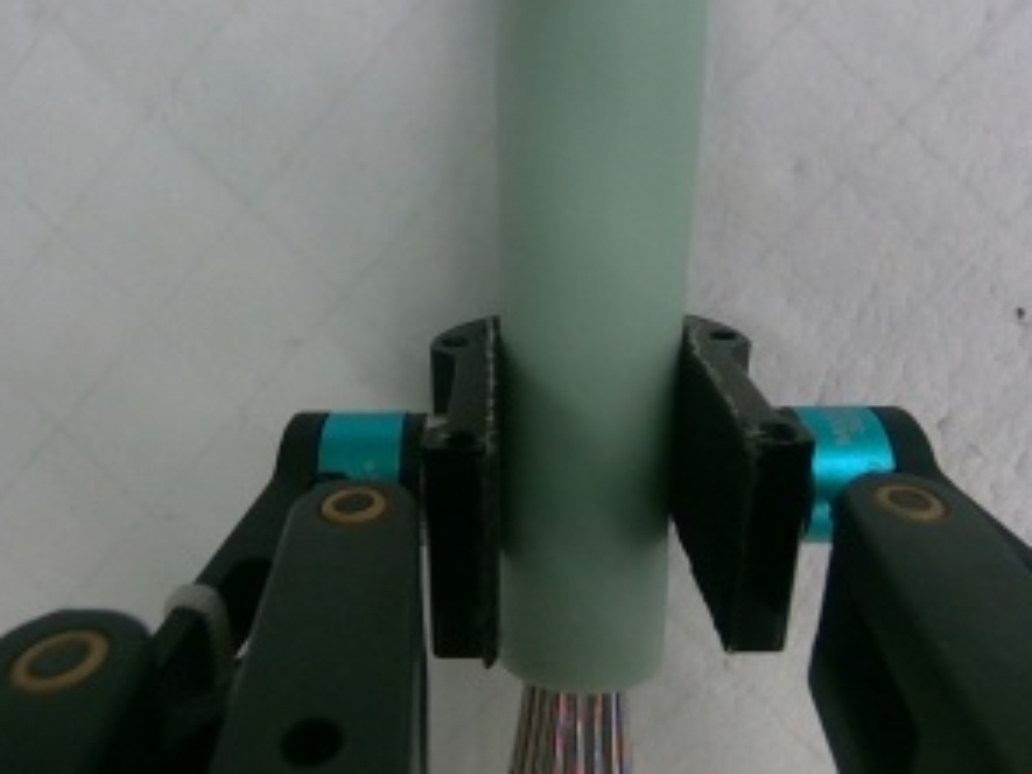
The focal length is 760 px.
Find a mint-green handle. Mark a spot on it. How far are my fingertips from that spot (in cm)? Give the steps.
Where the fingertips would meet: at (562, 397), depth ≈ 11.2 cm
Mint-green handle: at (603, 8), depth ≈ 7.6 cm
Forward = object depth − fingertip depth = 7.6 − 11.2 = -3.6 cm
Right of the fingertips ≈ 0.1 cm
Down from the fingertips ≈ -4.1 cm
Total distance = √(forward² + right² + down²) = √((-3.6)² + 0.1² + (-4.1)²) = 5.5 cm
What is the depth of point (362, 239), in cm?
11.0
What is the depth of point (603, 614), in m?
0.09
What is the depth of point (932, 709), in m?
0.05
